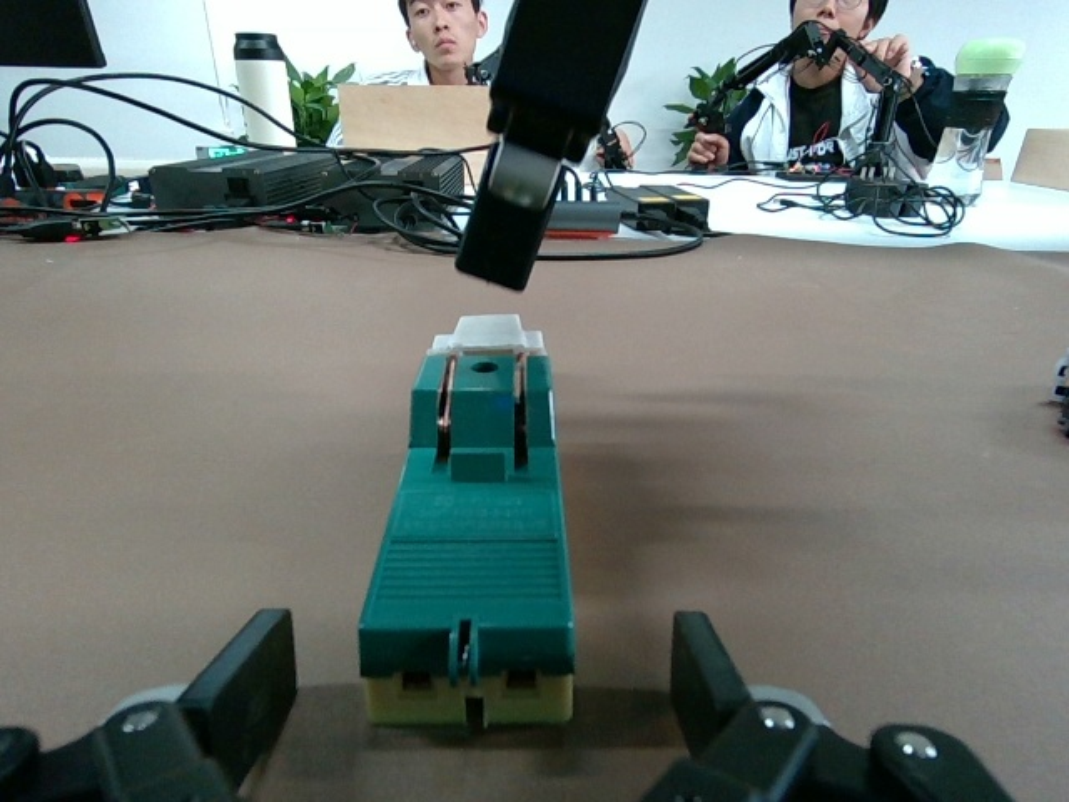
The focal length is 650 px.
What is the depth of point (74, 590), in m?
0.179
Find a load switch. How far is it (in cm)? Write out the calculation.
Location: (466, 570)
Edges: (388, 521), (565, 521)
Apparent size = 565 − 388 = 177 px
True size ≈ 4.3 cm
Depth = focal length × true size ÷ apparent size = 650 × 4.3 ÷ 177 = 15.8 cm
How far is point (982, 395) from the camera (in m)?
0.307
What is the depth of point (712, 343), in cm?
36.7
